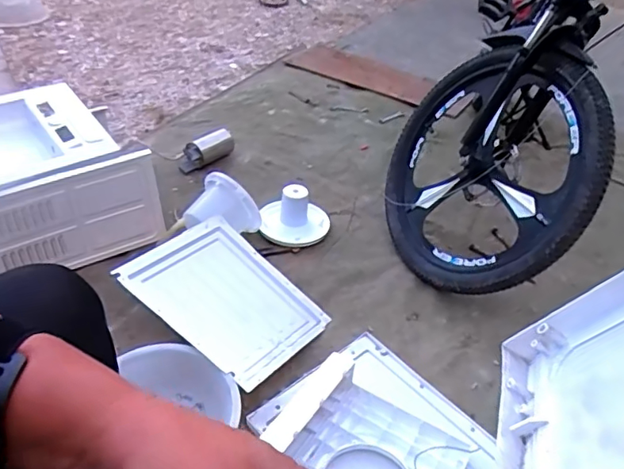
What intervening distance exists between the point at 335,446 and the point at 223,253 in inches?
19.10

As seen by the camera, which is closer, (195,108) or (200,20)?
(195,108)

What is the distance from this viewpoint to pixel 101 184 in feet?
3.768

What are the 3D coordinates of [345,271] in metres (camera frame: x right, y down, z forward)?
(0.077, 0.087, 1.243)

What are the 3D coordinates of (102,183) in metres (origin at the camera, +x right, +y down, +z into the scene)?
(-0.455, -0.110, 1.151)

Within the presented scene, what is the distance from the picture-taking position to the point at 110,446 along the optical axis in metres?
0.254

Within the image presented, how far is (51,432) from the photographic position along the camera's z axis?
0.254 m

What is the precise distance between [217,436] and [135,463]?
0.041m

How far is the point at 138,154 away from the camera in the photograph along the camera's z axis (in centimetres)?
117.9

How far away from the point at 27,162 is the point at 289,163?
711 millimetres

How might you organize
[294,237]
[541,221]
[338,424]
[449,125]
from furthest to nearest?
[449,125], [294,237], [541,221], [338,424]

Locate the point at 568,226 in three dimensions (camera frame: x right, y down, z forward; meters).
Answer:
(0.449, -0.014, 0.947)

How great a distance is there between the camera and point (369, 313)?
114.8 centimetres

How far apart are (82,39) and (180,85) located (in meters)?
0.729

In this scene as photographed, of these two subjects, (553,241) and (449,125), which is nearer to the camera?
(553,241)

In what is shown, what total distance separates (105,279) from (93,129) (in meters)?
0.349

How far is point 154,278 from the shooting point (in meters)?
1.058

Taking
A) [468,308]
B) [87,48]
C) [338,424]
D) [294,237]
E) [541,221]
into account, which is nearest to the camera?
[338,424]

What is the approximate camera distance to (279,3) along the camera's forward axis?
100.25 inches

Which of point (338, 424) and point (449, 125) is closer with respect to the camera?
point (338, 424)

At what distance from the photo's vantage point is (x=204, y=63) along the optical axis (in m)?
2.139

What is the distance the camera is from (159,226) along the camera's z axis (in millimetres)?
1261

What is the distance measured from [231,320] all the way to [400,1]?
7.279ft
